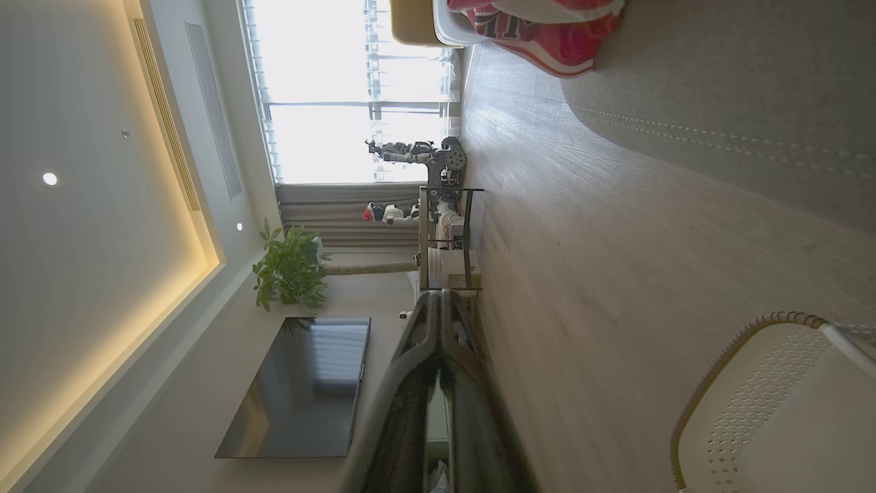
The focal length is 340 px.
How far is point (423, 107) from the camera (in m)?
3.713
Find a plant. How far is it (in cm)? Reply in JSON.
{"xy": [290, 271], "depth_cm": 374.0}
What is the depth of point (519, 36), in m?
0.271
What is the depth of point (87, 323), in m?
2.232
